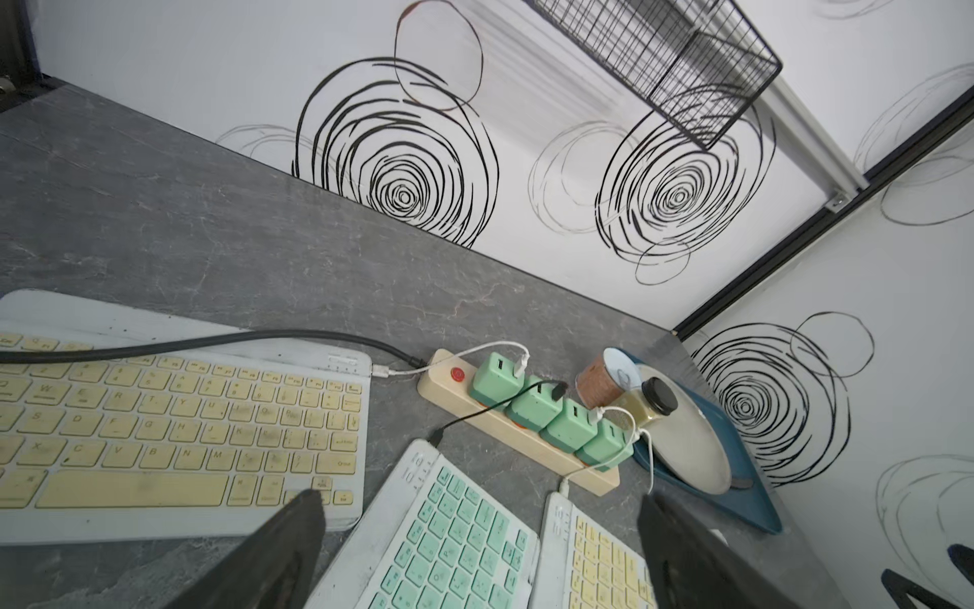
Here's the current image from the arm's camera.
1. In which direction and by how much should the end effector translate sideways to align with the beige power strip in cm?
left: 3.9 centimeters
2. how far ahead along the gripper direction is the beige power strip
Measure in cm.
approx. 21.1 centimeters
